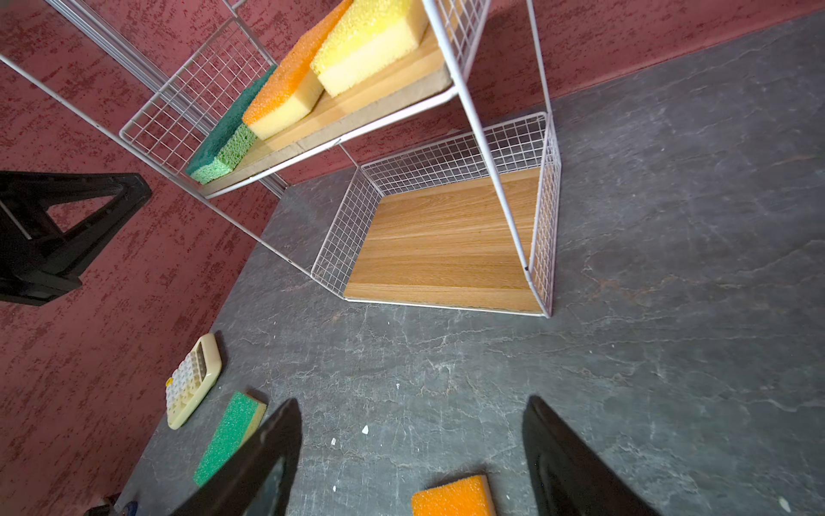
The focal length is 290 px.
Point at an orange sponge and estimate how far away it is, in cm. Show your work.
Position in the image: (459, 499)
Endpoints: (413, 495), (490, 495)
Apparent span = 490 - 413 = 77 px
True span ≈ 6.8 cm
Distance = focal length × true span / apparent span = 290 × 6.8 / 77 = 25.6 cm
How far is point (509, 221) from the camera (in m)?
0.189
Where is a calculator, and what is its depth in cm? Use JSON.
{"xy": [193, 379], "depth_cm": 54.3}
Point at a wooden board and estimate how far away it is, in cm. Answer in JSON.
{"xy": [436, 255], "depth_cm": 39.6}
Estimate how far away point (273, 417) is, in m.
0.082
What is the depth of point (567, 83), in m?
0.449
